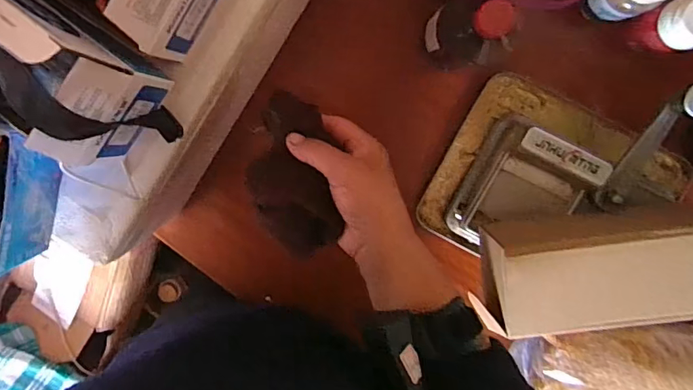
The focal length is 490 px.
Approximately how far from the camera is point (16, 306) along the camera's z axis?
3.015 feet

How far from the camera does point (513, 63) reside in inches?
26.92

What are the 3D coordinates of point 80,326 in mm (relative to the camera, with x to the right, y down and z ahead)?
(-510, 251, 910)

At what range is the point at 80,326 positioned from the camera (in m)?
0.910

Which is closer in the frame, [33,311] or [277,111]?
[277,111]

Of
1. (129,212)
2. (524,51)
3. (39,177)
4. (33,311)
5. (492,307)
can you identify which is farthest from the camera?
(33,311)

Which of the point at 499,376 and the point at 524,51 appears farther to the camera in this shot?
the point at 524,51

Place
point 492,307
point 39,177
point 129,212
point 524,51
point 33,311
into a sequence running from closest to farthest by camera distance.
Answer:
1. point 39,177
2. point 129,212
3. point 492,307
4. point 524,51
5. point 33,311

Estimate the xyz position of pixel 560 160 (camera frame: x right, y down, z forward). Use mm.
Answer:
(209, -35, 510)

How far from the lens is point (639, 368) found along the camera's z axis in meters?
0.569

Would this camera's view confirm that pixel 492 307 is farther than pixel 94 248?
Yes

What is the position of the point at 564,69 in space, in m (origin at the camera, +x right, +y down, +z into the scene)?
(0.278, -0.164, 0.658)

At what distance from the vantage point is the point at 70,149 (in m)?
0.296

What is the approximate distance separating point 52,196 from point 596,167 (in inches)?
19.81

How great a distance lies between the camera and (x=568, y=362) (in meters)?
0.573

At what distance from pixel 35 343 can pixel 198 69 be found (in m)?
0.804

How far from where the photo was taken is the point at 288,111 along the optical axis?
1.294 ft

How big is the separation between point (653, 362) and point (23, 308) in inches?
39.92

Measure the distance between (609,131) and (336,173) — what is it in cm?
36.8

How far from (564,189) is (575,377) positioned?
0.677 ft

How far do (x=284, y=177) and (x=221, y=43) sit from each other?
11.7cm

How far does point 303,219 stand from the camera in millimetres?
400

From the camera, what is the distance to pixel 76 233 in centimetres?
39.9
